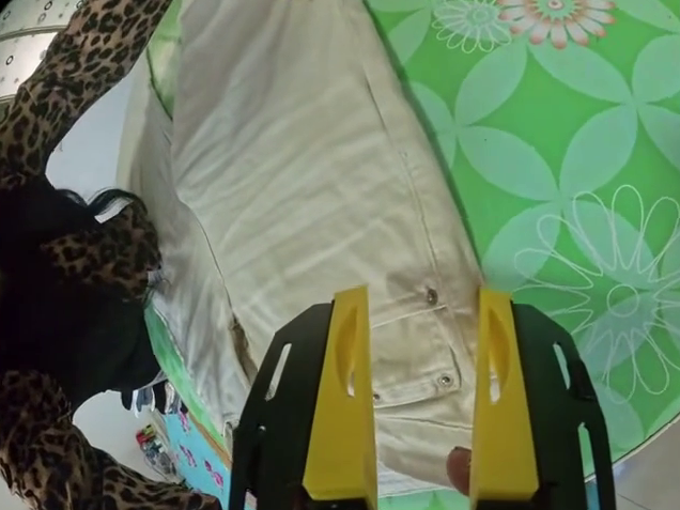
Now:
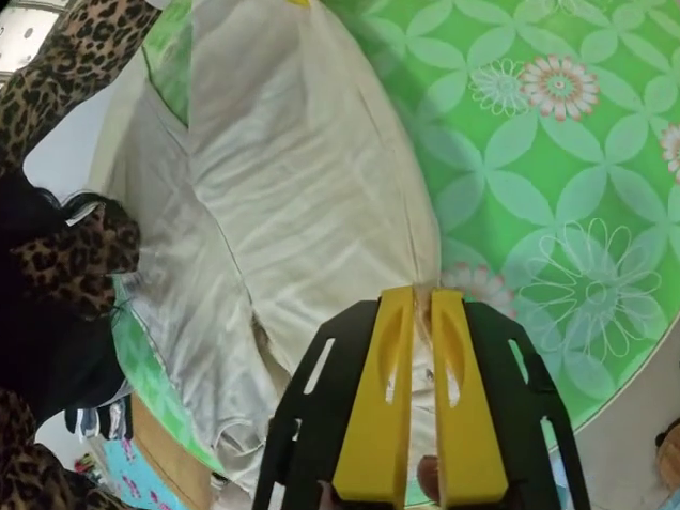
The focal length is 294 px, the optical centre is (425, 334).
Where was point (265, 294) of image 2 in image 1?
[241, 297]
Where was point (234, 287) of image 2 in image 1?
[218, 288]
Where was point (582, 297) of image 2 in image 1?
[601, 307]
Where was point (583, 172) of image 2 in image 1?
[599, 116]
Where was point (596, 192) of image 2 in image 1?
[621, 147]
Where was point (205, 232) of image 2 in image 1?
[194, 233]
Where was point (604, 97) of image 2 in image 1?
[622, 14]
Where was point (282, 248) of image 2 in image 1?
[249, 248]
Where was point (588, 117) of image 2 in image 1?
[601, 40]
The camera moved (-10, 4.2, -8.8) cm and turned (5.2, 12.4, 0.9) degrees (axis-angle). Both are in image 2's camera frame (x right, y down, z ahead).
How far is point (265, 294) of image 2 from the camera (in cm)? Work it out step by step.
Same point in image 1: (241, 297)
Lens distortion: too large to triangulate
Depth ≈ 39.9 cm
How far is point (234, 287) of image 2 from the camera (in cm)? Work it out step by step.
Same point in image 1: (218, 288)
Lens distortion: too large to triangulate
Depth ≈ 41.4 cm
